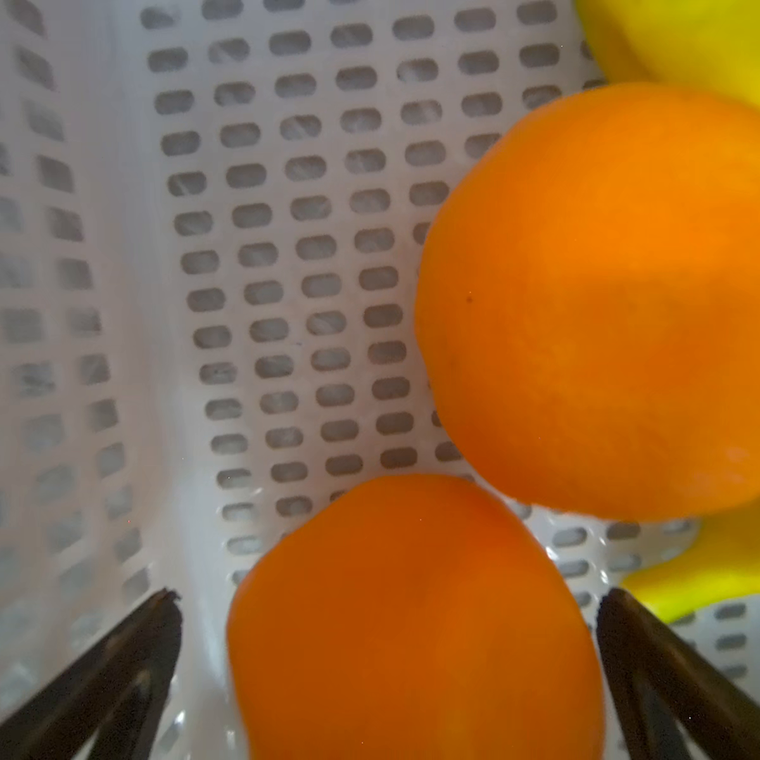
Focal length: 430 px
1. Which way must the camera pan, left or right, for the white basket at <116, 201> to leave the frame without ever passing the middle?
Right
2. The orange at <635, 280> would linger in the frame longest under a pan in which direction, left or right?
Right
